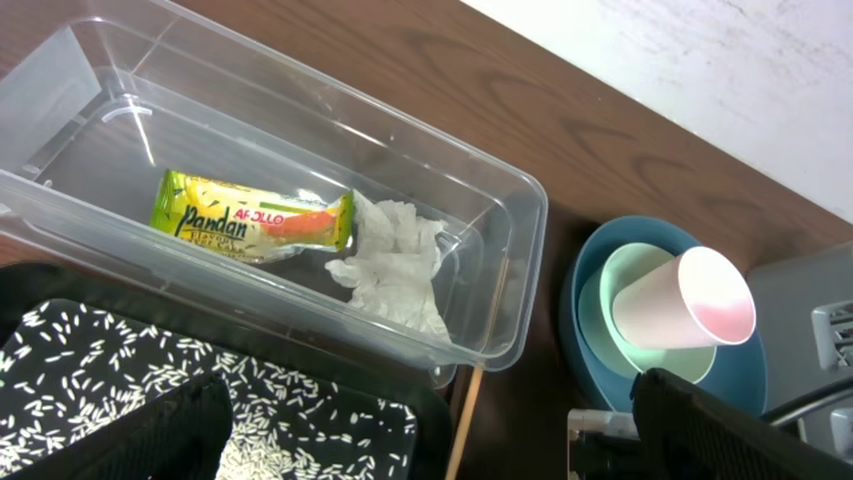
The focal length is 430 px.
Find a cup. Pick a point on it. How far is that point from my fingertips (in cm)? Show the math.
Where the fingertips would meet: at (425, 393), depth ≈ 9.5 cm
Cup: at (685, 308), depth ≈ 30.6 cm
Ahead = object depth - fingertip depth = 30.6 - 9.5 = 21.1 cm
Right of the fingertips ≈ 18.3 cm
Down from the fingertips ≈ 1.5 cm
Total distance = sqrt(ahead^2 + right^2 + down^2) = sqrt(21.1^2 + 18.3^2 + 1.5^2) = 28.0 cm
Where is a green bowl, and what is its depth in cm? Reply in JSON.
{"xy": [637, 258], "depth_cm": 37.0}
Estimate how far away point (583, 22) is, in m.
0.489
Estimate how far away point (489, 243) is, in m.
0.333
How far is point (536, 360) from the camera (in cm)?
35.3
